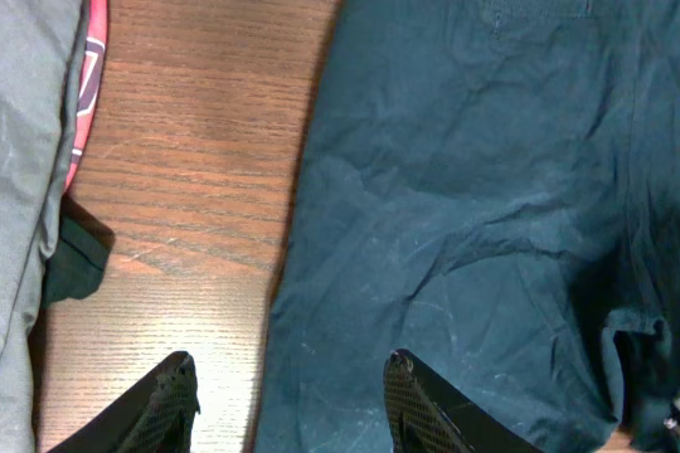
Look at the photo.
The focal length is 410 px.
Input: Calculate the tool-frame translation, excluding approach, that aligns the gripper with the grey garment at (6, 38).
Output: Left: 15.9 centimetres, then up: 6.7 centimetres.
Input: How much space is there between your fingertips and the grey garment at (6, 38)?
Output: Around 24.9 centimetres.
